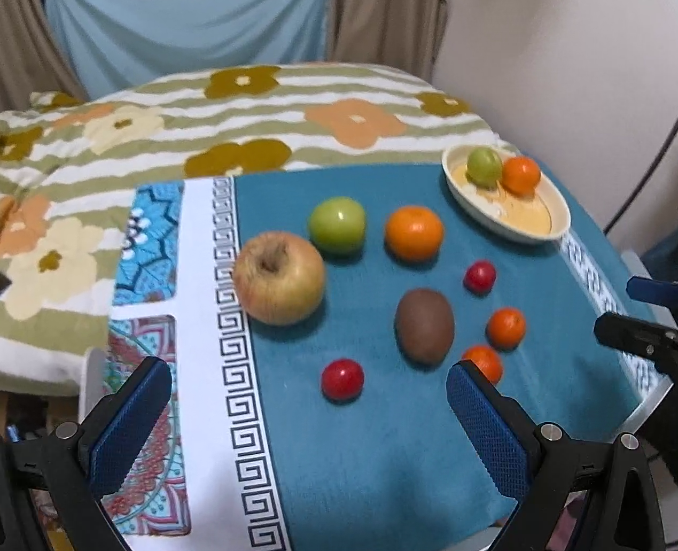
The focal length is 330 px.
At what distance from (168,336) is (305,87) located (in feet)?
3.283

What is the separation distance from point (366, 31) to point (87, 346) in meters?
1.559

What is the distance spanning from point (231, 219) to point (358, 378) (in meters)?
0.215

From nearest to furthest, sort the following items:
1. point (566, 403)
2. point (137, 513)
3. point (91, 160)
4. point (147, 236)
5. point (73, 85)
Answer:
point (137, 513)
point (566, 403)
point (147, 236)
point (91, 160)
point (73, 85)

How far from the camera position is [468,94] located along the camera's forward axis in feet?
3.909

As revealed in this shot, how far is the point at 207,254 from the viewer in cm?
30.1

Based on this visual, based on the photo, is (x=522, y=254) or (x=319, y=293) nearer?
(x=319, y=293)

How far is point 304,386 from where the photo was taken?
0.237m

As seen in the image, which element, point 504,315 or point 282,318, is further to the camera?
point 504,315

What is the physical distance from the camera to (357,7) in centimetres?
107.9

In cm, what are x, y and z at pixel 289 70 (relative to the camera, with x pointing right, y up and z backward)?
(-16.7, 75.4, -103.4)

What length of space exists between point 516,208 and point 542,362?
0.226 m

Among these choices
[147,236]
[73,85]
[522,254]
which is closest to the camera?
[147,236]

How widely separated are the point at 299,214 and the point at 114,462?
314 millimetres

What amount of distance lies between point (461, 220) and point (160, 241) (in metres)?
0.342

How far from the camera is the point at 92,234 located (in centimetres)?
53.2

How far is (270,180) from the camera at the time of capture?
38.6 cm

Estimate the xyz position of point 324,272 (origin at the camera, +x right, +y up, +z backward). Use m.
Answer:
(-0.011, 0.002, -0.245)

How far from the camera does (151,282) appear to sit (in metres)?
0.271

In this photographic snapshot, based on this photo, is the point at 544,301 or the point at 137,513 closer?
the point at 137,513

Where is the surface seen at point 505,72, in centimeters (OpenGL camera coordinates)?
(65.4, 75.7, -96.1)

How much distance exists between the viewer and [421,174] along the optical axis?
1.405 ft

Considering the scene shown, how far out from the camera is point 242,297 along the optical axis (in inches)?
9.10
